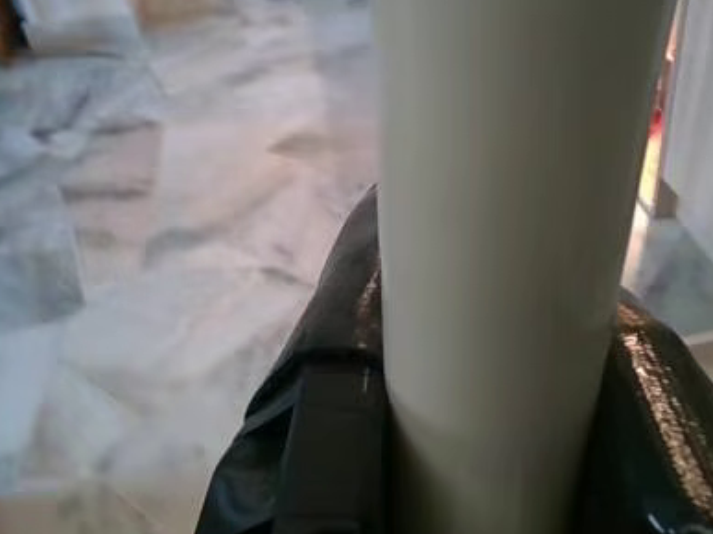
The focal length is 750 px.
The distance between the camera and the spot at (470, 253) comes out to 57 millimetres.
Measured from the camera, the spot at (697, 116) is 1132 millimetres away.
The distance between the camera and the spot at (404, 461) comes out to 70 millimetres.
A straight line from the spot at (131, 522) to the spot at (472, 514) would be 1014 millimetres long.
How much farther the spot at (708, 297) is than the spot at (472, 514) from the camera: 1090 millimetres.
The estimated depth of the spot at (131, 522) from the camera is 990 millimetres.
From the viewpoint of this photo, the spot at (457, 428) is 65 millimetres away.
